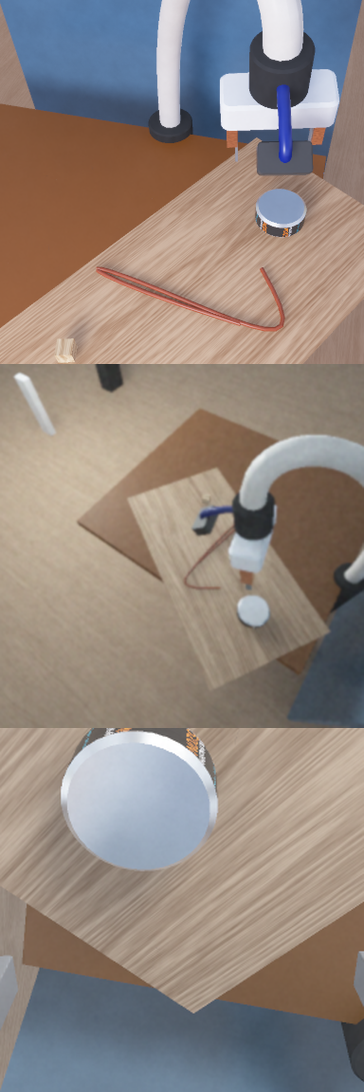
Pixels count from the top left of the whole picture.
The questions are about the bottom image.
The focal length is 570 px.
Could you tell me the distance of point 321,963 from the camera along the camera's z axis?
422mm

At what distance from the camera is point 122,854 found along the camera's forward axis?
0.324 metres

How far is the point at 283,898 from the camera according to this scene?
38.4cm

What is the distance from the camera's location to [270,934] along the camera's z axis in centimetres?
40.5

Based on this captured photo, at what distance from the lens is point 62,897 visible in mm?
390

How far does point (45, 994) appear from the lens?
63.2 cm

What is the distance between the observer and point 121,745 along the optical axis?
0.282 meters
